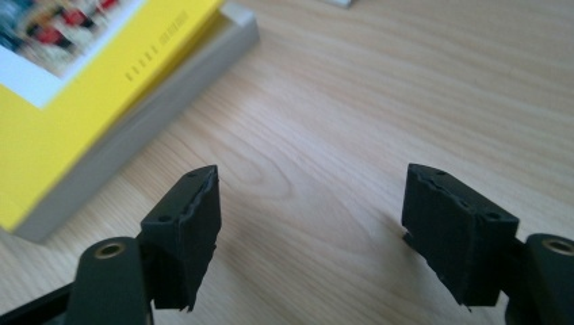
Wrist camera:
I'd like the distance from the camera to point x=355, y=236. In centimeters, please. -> About 10.7 cm from the camera.
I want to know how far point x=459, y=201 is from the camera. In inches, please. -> 2.7 in from the camera.
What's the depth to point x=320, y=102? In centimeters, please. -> Depth: 14.4 cm.
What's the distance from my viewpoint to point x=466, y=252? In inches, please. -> Roughly 2.6 in.
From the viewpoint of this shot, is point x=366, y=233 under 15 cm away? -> Yes
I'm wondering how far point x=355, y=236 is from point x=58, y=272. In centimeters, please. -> roughly 10.9 cm
